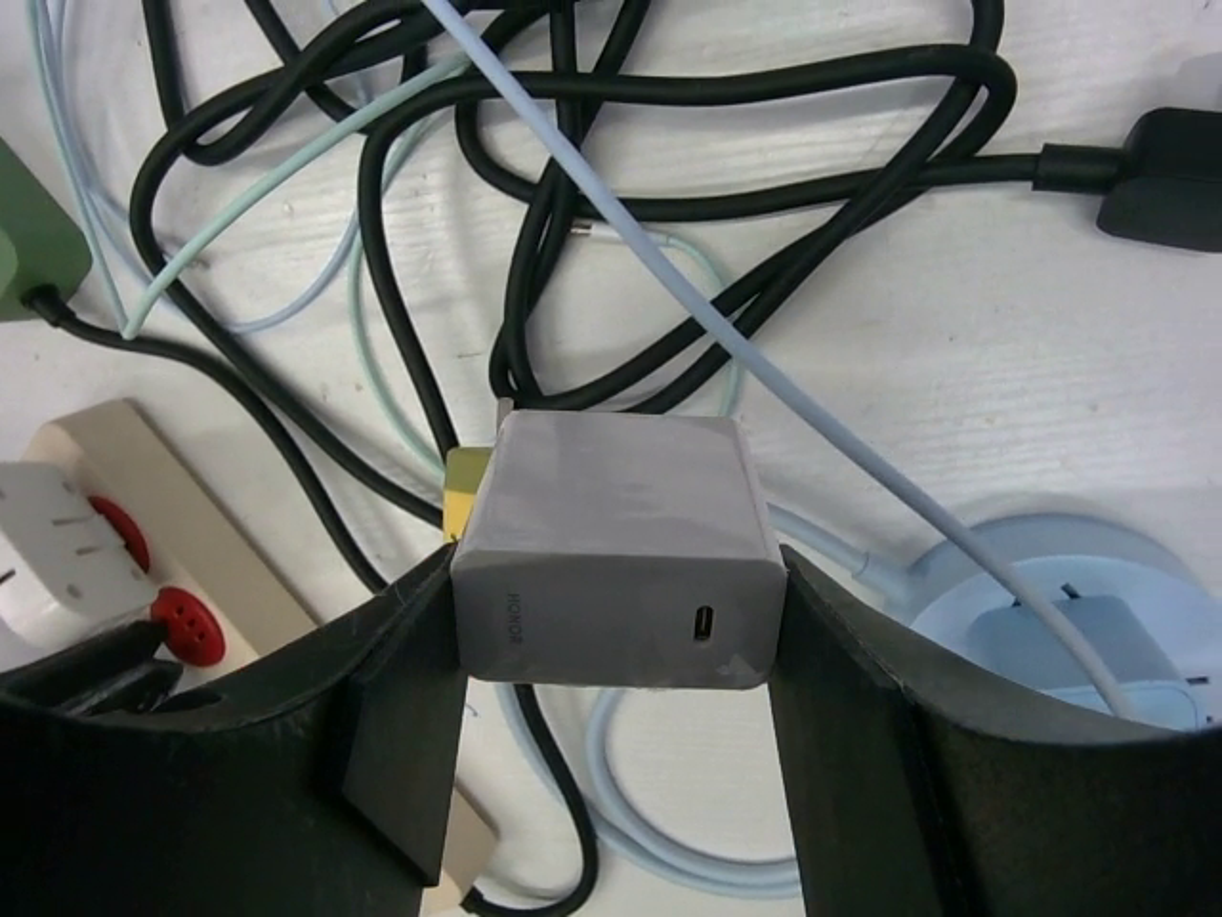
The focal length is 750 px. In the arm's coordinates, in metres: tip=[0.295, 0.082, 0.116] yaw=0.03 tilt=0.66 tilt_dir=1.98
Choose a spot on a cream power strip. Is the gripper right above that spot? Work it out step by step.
Cream power strip: pixel (205, 568)
Where the gripper would land: (619, 560)
Error right in the image: about -0.193 m
Error up in the image: about -0.057 m
Image right, in the arm's axes = (cos(yaw), sin(yaw)) = (cos(0.03), sin(0.03)) = (1.000, 0.030)
Image up, in the arm's axes = (-sin(yaw), cos(yaw)) = (-0.030, 1.000)
Move = error right * image right + error up * image up = -0.193 * (1.000, 0.030) + (-0.057) * (-0.030, 1.000) = (-0.191, -0.063) m
New position = tip + move = (0.295, 0.082) + (-0.191, -0.063) = (0.104, 0.019) m
Distance to move = sqrt((-0.191)^2 + (-0.063)^2) = 0.201 m
Lined up (within 0.02 m)? 0.201 >= 0.02, so no
